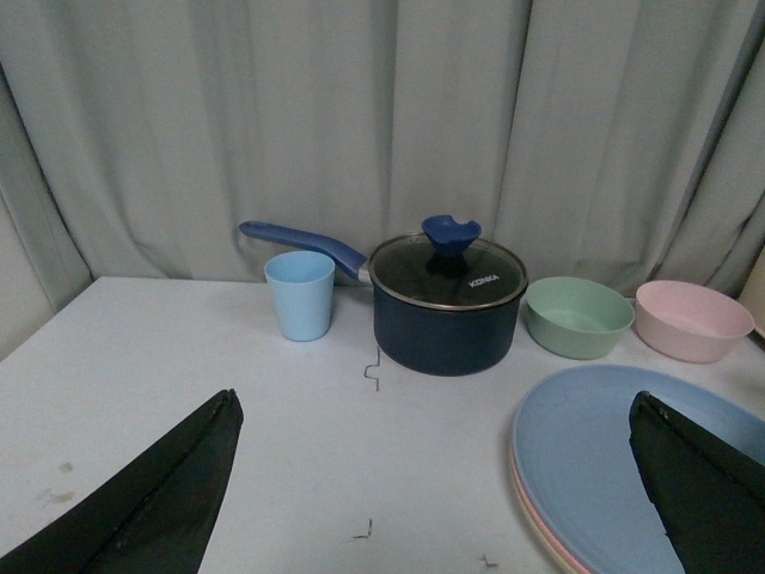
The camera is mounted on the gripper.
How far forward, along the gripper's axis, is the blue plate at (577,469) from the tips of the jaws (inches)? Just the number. 7.4
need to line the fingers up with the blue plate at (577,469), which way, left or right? right
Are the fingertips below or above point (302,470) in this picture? above
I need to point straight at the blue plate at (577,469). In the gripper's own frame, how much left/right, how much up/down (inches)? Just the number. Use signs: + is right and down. 6.0, 9.8
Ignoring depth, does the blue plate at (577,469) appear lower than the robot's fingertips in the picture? yes
